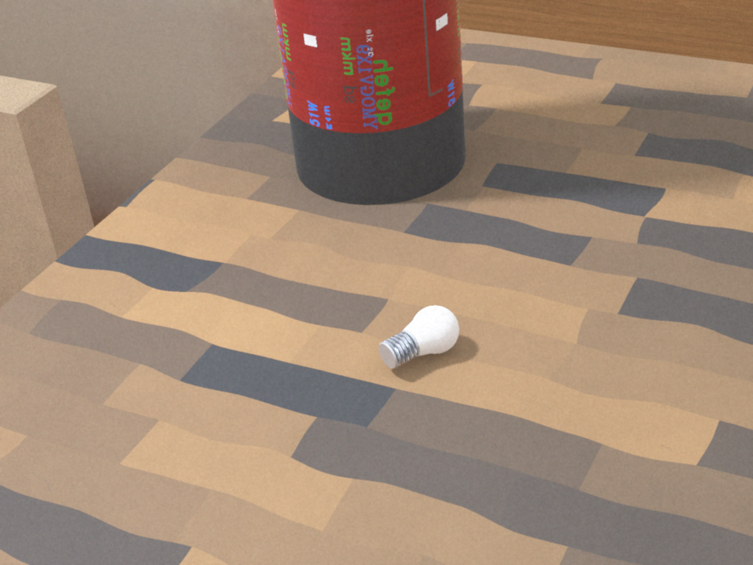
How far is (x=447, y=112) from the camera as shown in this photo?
1.884 feet

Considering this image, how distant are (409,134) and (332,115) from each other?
38mm

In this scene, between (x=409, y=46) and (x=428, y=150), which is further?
(x=428, y=150)

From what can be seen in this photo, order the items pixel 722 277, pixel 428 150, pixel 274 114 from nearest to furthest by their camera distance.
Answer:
pixel 722 277 → pixel 428 150 → pixel 274 114

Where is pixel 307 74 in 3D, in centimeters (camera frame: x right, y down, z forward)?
(-3.2, -9.7, 55.5)

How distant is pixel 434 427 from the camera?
452 mm

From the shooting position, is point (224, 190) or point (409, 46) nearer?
point (409, 46)

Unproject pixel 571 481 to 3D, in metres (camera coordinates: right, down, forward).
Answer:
(0.069, 0.071, 0.423)

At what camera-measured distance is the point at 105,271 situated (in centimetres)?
55.6

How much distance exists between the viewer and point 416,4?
20.90 inches

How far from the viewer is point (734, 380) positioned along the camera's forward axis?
45.9 centimetres

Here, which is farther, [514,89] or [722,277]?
[514,89]

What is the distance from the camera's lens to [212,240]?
570 millimetres

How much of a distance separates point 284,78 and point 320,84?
3.2 cm

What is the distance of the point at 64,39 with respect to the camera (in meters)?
1.951

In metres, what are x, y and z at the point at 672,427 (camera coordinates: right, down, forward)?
(0.109, 0.054, 0.441)

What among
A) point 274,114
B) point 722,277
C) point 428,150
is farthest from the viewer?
point 274,114

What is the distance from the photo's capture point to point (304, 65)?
1.816 feet

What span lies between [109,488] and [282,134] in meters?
0.267

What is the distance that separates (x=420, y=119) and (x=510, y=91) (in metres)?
0.123

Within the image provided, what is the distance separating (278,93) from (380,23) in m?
0.173

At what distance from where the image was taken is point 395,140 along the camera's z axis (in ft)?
1.851

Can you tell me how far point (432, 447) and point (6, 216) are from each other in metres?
1.442
